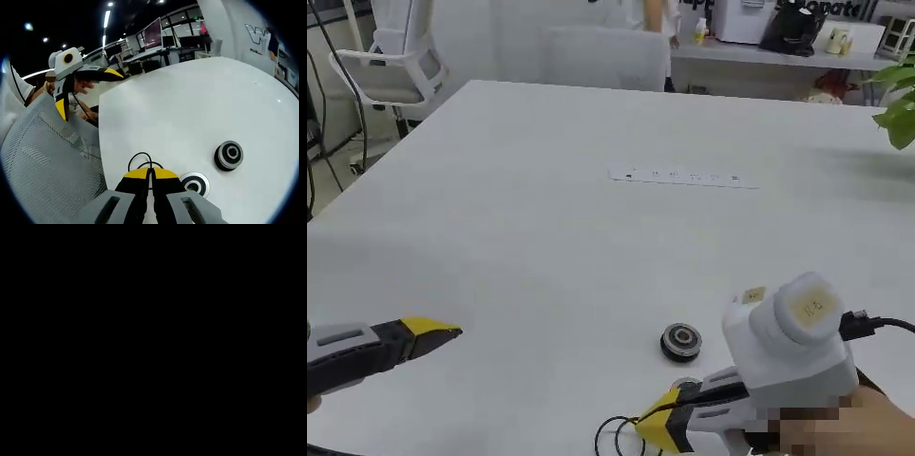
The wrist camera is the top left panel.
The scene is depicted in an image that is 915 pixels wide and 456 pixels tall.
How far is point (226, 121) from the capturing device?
15.1cm

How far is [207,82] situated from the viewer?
0.911 feet

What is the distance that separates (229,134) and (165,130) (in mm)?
121

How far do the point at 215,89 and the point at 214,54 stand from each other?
1.854m

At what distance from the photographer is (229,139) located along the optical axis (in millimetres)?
124

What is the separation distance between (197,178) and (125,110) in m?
0.233

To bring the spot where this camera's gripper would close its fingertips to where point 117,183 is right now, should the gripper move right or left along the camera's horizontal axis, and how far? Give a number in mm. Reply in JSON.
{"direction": "left", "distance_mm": 55}

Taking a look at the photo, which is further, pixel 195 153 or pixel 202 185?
pixel 195 153

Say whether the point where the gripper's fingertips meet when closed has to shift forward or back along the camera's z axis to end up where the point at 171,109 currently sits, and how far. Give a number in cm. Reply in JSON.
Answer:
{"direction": "forward", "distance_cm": 9.3}

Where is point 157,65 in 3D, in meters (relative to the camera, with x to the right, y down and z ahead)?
(0.161, -1.344, 2.206)

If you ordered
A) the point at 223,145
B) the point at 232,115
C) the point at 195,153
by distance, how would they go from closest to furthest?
the point at 223,145
the point at 195,153
the point at 232,115

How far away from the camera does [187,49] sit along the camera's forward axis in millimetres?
1633

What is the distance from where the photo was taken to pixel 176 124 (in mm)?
183

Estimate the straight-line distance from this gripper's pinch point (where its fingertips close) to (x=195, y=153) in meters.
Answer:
0.063

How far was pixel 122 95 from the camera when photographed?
1.176 feet

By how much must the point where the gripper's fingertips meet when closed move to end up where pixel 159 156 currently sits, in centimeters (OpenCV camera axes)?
(1.0, -0.4, 1.6)

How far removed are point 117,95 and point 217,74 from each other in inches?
16.96

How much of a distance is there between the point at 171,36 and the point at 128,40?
3.402 meters

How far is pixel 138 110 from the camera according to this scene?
0.250 m

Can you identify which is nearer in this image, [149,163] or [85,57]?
[149,163]

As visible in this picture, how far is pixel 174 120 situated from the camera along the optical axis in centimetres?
19.2

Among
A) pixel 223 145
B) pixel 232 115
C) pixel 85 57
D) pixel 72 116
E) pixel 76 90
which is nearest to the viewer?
pixel 223 145

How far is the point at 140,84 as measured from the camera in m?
0.391

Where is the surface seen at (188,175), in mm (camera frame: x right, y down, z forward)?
(43, 65, 94)

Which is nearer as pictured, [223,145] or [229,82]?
[223,145]

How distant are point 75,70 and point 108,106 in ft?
0.562

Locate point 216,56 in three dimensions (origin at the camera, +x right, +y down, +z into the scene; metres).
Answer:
(1.259, -1.209, 1.303)
